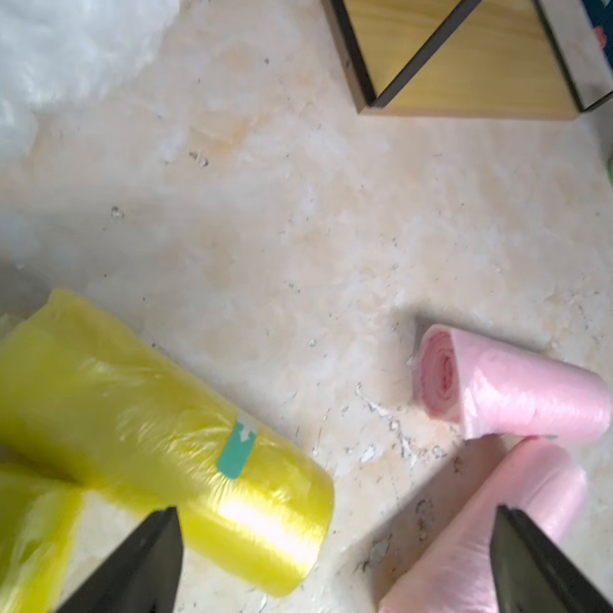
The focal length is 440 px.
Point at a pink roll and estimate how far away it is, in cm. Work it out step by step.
Pixel: (488, 386)
Opposite edges: (499, 433), (525, 351)
Apparent size = √((525 - 499)² + (433 - 351)²) = 86 px
Actual size ≈ 5.0 cm
Depth = focal length · actual size / apparent size = 440 · 5.0 / 86 = 25.6 cm
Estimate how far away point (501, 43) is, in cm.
42.9
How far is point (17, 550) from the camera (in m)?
0.130
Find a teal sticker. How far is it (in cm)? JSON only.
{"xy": [238, 448], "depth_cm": 16.9}
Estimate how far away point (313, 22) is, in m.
0.320
